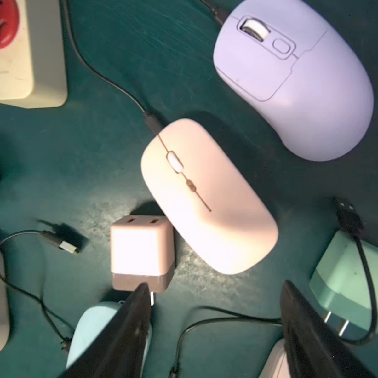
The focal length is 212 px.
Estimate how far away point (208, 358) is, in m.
0.179
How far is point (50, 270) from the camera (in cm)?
18.6
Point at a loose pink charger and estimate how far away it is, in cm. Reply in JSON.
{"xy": [142, 255], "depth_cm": 14.5}
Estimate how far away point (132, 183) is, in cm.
16.7
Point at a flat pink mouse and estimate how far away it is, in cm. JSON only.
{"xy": [209, 196], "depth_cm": 13.9}
